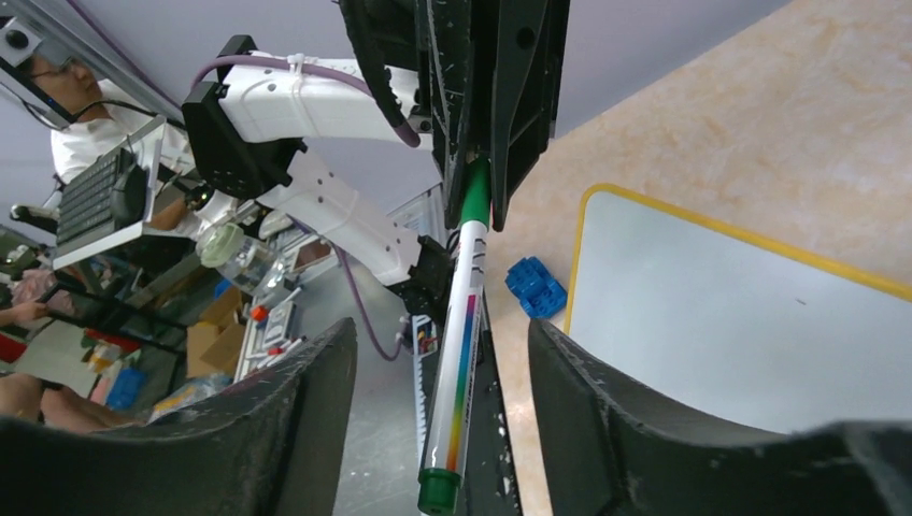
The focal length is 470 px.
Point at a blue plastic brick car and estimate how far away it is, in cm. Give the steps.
Position in the image: (537, 289)
Edges: (520, 301), (551, 276)
Size in pixels = √((551 - 520)² + (301 - 276)²) = 40 px
True size ≈ 5.3 cm
Distance from the camera = focal length · true size / size in pixels = 470 · 5.3 / 40 = 62.3 cm
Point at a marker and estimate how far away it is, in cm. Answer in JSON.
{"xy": [441, 473], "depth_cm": 10.7}
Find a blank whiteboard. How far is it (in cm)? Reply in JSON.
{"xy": [755, 328], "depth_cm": 28.6}
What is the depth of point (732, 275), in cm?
29.1
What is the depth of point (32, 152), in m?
2.408
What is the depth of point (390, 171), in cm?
87.9
